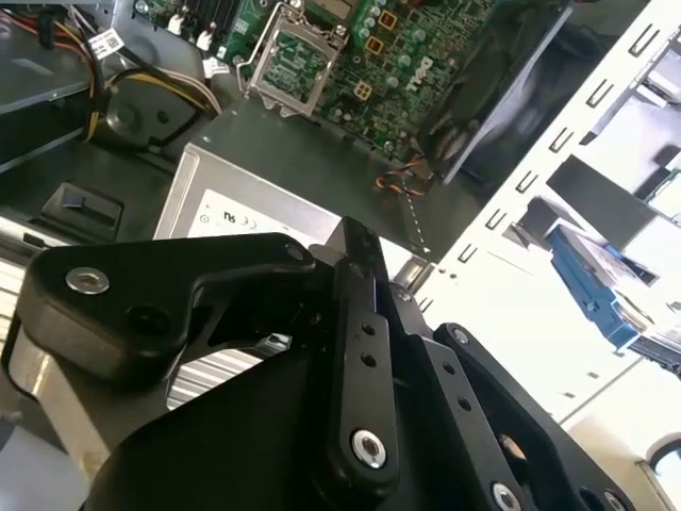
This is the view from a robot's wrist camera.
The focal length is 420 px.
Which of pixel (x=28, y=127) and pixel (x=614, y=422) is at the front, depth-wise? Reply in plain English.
It looks like pixel (x=28, y=127) is nearer.
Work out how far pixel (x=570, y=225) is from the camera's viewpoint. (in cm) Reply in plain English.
About 35.3 cm.
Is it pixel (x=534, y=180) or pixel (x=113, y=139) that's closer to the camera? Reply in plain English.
Pixel (x=534, y=180) is closer.
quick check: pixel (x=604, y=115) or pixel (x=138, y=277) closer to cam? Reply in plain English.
Looks like pixel (x=138, y=277).
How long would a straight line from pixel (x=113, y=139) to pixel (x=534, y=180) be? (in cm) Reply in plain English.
My estimate is 32.6 cm.
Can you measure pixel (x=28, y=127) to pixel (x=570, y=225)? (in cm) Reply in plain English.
roughly 39.5 cm
